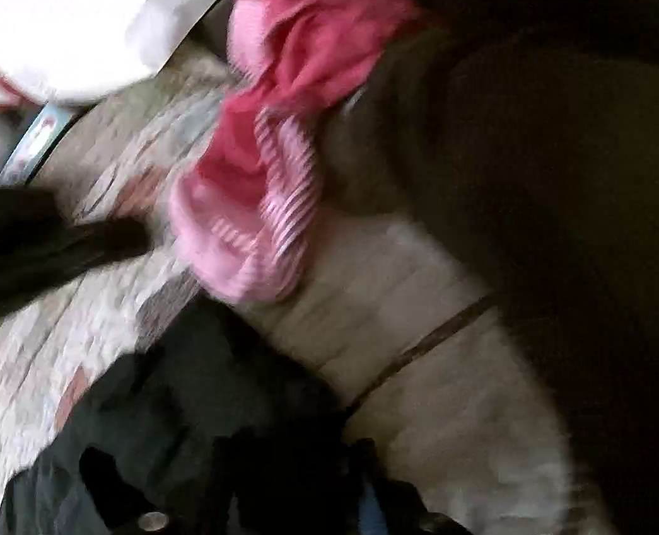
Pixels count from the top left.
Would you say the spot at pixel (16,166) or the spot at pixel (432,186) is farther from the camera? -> the spot at pixel (16,166)
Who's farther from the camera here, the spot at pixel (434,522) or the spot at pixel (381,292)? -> the spot at pixel (381,292)
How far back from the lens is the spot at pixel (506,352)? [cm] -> 12.1 cm
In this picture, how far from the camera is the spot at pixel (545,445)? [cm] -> 9.6 cm
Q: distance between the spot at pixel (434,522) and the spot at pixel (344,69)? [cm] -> 19.3 cm
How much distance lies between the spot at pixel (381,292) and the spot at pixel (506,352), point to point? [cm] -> 5.9 cm
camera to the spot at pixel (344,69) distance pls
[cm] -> 18.1 cm
